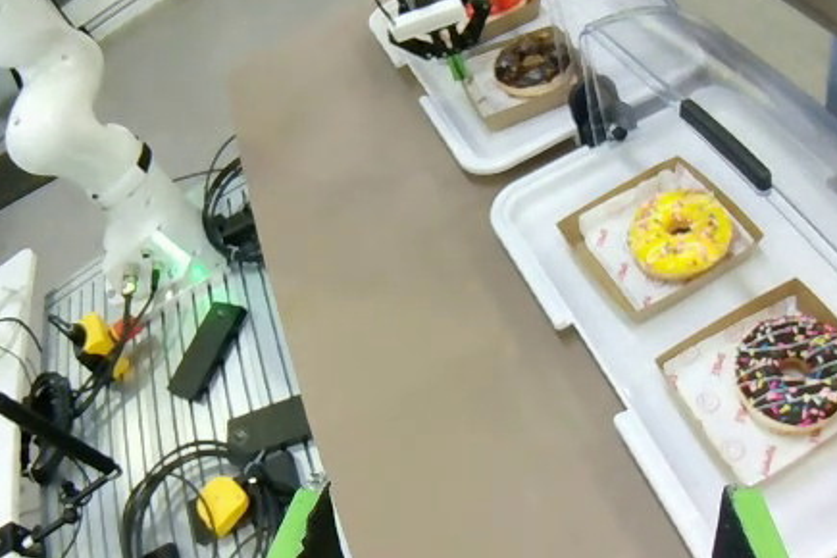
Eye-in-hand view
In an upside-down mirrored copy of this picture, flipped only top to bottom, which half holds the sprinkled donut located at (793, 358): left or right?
right
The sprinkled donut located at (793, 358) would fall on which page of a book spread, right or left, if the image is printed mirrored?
left
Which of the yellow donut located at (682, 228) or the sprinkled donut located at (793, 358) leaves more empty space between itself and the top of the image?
the sprinkled donut
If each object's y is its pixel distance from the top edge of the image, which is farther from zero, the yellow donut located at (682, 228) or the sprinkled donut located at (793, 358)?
the sprinkled donut
